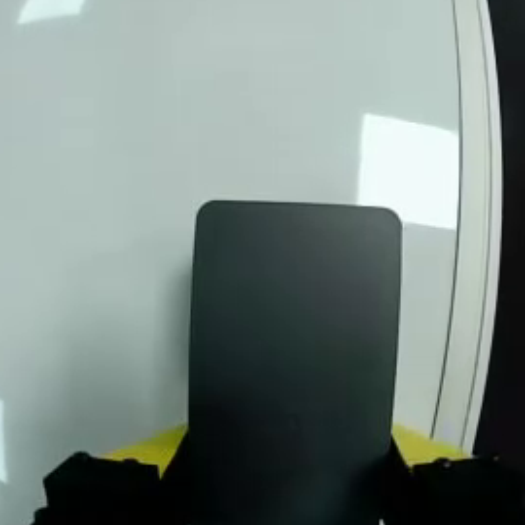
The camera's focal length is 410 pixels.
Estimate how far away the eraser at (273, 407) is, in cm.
9.3
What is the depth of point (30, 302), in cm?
12.9
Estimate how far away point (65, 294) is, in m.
0.129
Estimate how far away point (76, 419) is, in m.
0.127
